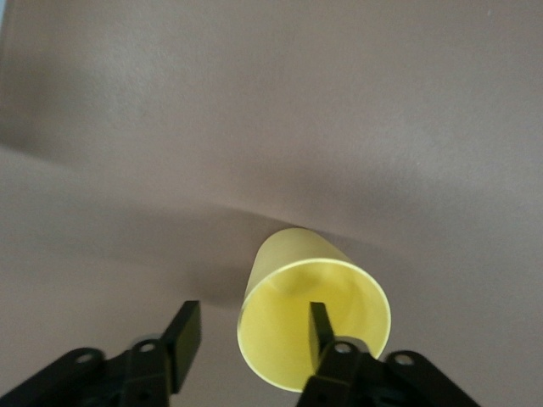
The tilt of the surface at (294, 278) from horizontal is 8 deg.
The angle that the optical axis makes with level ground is 76 deg.
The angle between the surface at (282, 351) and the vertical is 8 deg.
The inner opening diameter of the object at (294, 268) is 2.8 inches.
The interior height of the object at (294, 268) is 3.1 inches.
